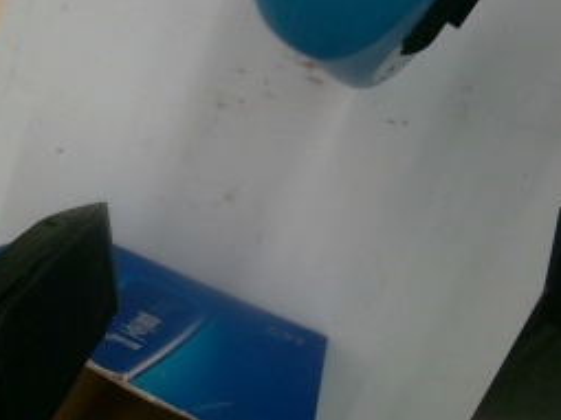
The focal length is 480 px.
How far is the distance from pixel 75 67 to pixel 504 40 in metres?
0.344

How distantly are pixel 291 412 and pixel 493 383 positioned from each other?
0.901 ft

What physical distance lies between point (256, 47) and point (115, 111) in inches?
5.18

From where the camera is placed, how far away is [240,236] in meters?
0.405

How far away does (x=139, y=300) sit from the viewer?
0.343 meters

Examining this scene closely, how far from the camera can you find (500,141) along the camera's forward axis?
36.2 cm

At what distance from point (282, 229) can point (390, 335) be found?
0.126 metres

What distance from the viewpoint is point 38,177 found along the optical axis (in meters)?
0.422

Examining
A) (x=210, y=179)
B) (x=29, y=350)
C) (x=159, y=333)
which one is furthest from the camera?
(x=210, y=179)

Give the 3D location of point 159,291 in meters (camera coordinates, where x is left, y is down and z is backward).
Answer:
(0.093, 0.062, -0.368)

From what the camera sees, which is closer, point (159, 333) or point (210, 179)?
point (159, 333)

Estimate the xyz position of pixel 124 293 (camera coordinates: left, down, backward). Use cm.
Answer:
(11.2, 6.0, -34.3)

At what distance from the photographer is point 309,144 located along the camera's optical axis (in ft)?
1.256

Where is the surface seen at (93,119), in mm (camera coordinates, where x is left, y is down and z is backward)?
(160, -77, -406)

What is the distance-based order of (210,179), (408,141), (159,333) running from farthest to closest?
(210,179)
(408,141)
(159,333)

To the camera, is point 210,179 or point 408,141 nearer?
point 408,141

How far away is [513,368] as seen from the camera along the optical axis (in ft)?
1.516

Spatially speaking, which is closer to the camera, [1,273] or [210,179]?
[1,273]

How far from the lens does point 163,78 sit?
39.1cm

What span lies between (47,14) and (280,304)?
0.316 metres

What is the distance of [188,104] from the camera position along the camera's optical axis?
1.284 ft

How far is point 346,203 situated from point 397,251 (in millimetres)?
57

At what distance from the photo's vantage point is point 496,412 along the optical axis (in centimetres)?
47.4
